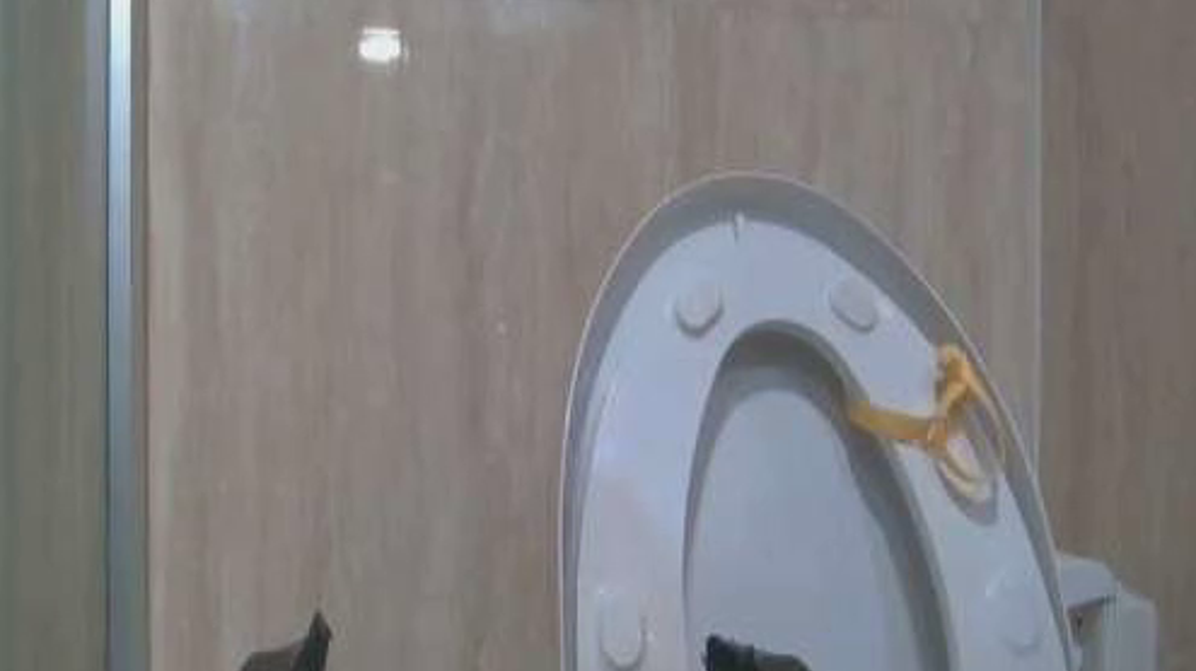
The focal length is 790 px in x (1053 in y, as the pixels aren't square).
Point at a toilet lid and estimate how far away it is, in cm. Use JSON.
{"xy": [728, 503], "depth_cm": 61.8}
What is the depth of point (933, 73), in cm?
91.7
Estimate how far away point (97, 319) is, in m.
0.788
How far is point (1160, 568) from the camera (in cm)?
78.3
